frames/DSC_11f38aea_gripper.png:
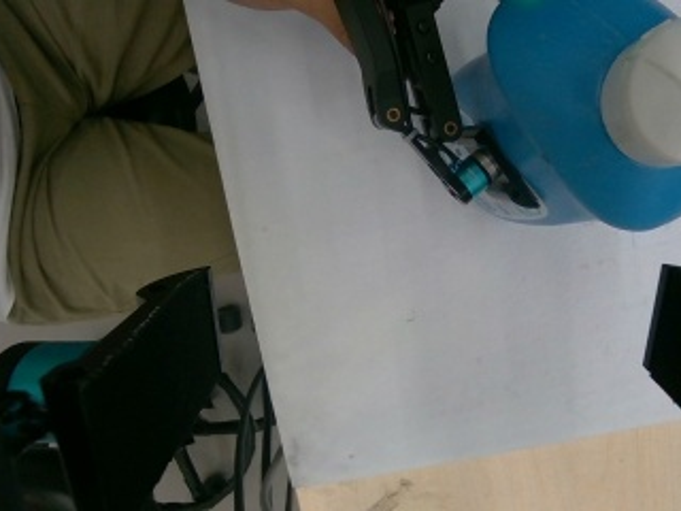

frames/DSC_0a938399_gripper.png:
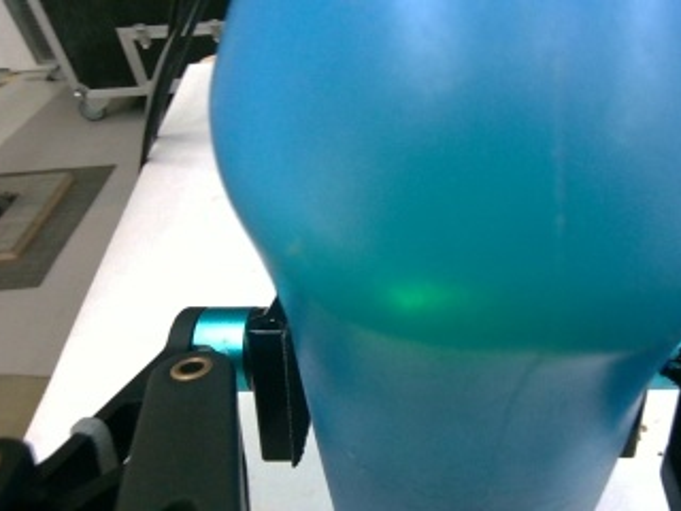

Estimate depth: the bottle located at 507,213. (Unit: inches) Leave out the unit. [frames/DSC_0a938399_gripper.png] 1.6
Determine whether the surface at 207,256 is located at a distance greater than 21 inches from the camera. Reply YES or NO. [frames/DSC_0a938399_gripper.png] NO.
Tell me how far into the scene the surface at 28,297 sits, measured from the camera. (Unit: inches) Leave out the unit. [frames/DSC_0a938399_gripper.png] 51.3
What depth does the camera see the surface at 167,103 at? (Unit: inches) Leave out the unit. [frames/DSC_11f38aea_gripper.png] 20.6
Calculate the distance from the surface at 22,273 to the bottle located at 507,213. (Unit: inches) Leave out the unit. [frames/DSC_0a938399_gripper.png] 63.7
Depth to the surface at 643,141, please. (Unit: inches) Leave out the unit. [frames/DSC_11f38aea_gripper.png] 4.2
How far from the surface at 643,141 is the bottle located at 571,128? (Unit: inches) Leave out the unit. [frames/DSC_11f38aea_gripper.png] 0.9
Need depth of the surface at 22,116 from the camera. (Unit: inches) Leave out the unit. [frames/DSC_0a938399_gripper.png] 89.5
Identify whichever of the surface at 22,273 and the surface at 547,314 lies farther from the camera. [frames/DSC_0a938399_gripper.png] surface at 22,273
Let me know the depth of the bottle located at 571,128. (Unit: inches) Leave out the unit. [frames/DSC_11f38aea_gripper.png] 5.1
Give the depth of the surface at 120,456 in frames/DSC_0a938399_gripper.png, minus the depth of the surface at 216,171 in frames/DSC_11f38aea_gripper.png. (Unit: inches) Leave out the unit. -14.5
